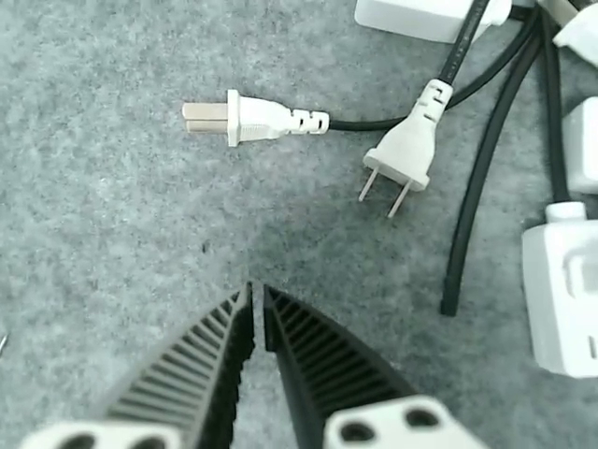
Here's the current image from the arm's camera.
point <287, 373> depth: 4 inches.
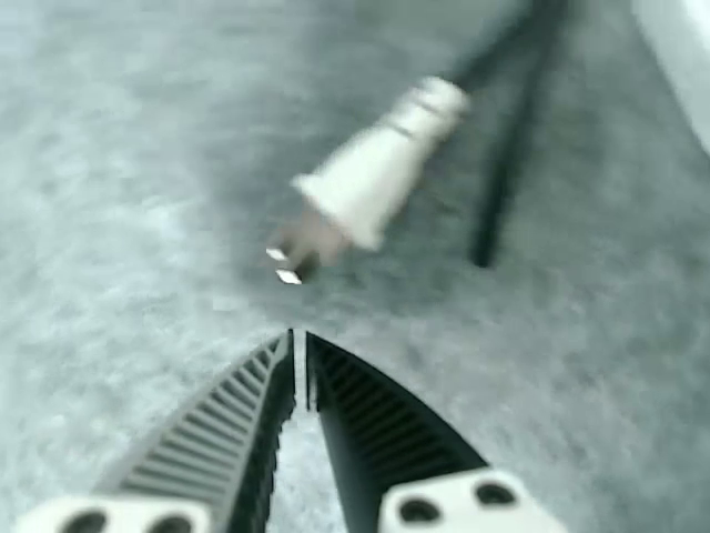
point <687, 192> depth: 5 inches.
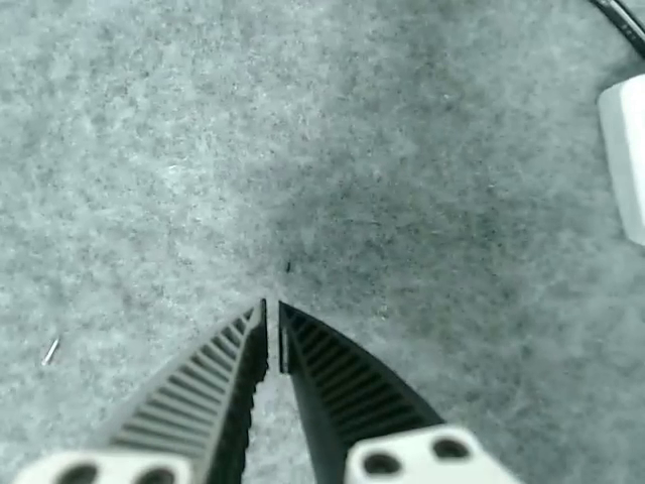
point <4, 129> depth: 6 inches.
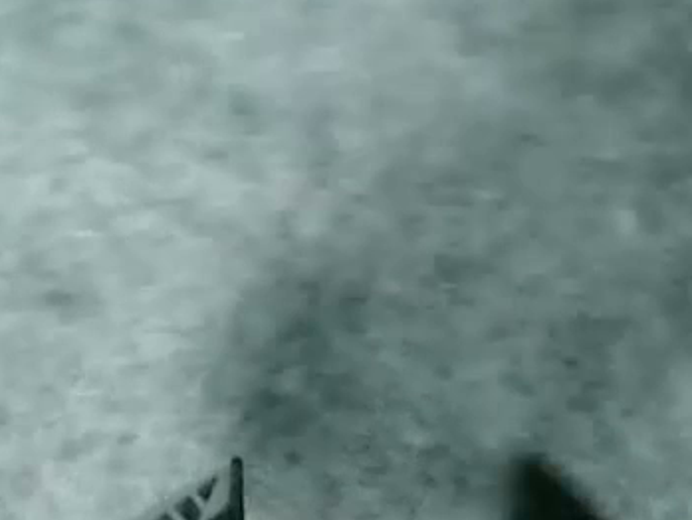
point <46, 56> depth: 5 inches.
